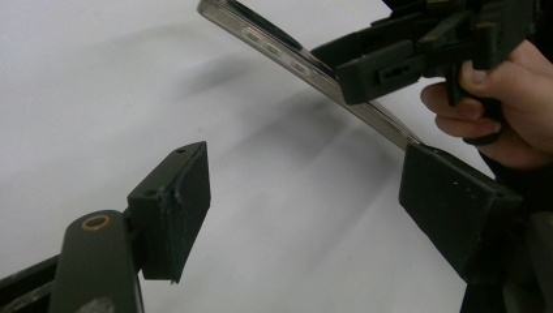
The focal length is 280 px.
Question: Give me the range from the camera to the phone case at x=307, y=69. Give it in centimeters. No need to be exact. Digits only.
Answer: 17

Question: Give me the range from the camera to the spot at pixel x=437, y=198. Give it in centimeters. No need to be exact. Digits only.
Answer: 9

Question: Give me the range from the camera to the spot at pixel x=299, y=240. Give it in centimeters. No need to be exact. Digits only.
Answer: 20

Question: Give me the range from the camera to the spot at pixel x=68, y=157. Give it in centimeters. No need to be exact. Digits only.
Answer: 16

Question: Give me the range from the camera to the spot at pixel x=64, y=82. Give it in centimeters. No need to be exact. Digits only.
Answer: 18

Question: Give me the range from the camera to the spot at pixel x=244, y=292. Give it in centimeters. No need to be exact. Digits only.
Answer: 17

